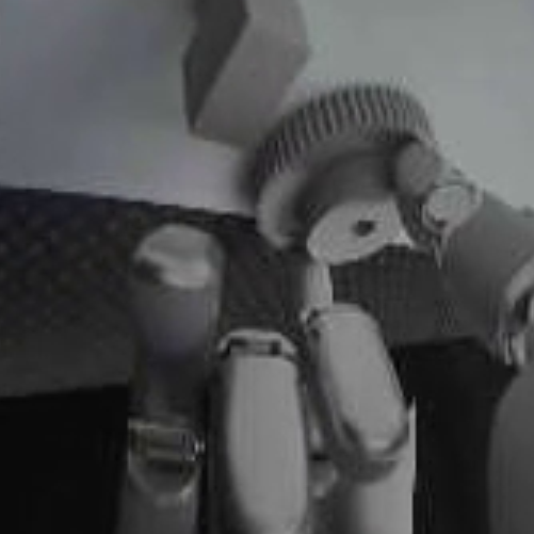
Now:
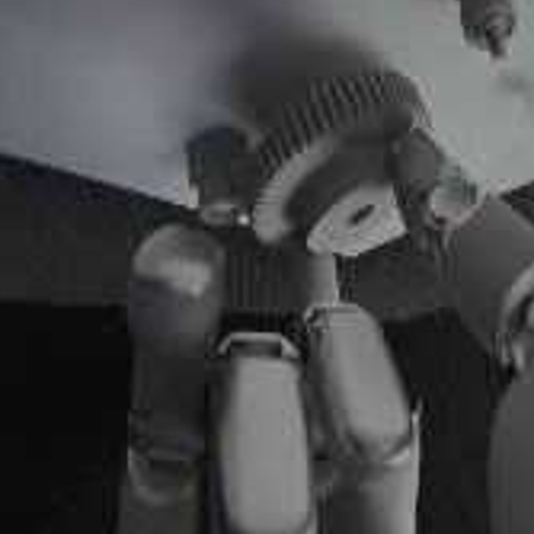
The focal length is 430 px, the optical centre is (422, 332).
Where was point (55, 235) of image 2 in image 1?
[383, 298]
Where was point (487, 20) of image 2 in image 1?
out of view
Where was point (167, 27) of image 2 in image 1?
[528, 163]
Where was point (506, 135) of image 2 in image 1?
out of view
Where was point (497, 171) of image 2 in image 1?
out of view
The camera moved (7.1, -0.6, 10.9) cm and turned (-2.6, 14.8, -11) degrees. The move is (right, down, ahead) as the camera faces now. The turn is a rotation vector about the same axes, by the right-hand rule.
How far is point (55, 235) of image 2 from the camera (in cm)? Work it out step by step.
Match in image 1: (383, 298)
Lens distortion: too large to triangulate
Estimated depth ≈ 14.3 cm
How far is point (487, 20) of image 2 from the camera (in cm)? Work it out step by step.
Match in image 1: out of view, so can't triangulate
Estimated depth ≈ 9.0 cm
